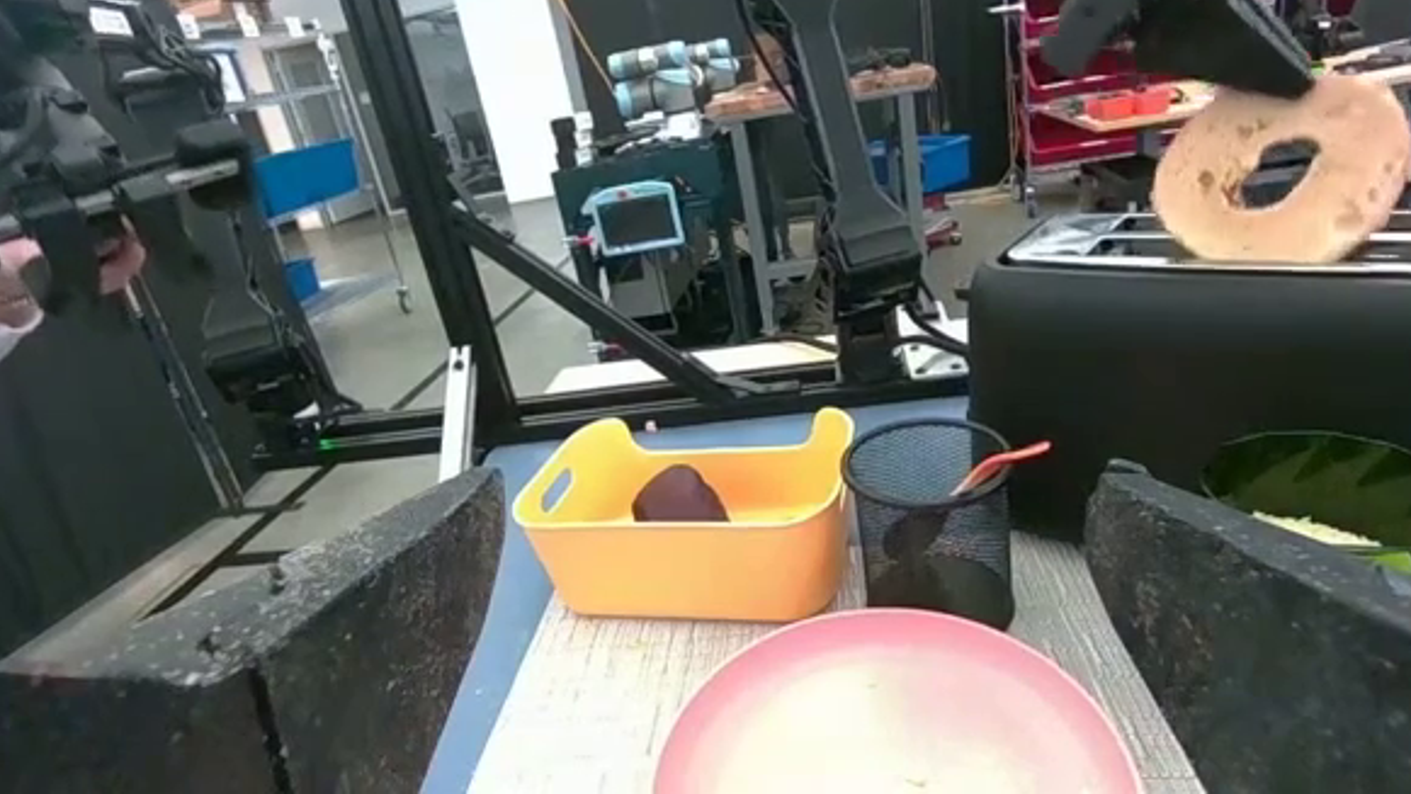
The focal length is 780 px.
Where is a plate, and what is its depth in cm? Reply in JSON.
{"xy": [880, 700], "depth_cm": 37.5}
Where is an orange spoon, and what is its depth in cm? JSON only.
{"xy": [996, 462], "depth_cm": 38.9}
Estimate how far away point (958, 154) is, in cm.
349.5
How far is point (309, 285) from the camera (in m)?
3.595
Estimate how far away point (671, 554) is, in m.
0.441
